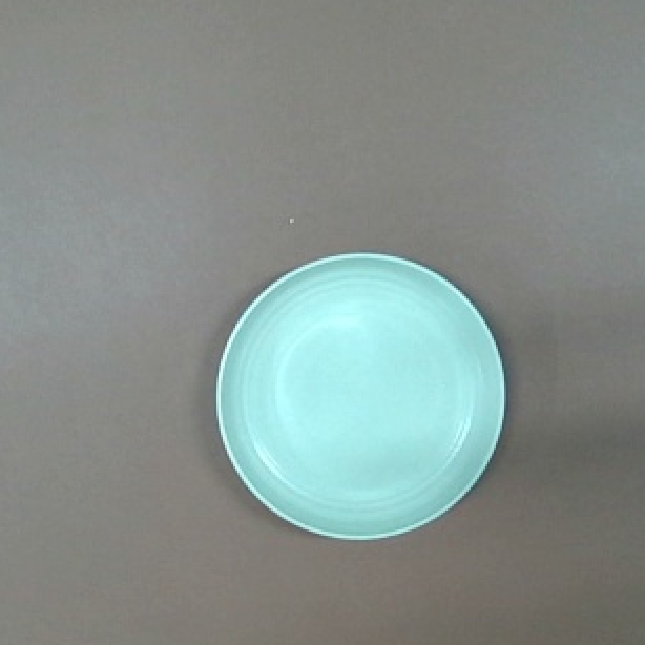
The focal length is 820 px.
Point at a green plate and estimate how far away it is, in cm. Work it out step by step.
Location: (362, 372)
Opposite edges: (217, 397), (503, 397)
Size in the image = 503 - 217 = 286 px
Physical size ≈ 18.3 cm
Depth = focal length · physical size / size in the image = 820 · 18.3 / 286 = 52.5 cm
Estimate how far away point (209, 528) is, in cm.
55.5
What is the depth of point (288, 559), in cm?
55.7
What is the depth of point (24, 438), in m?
0.548
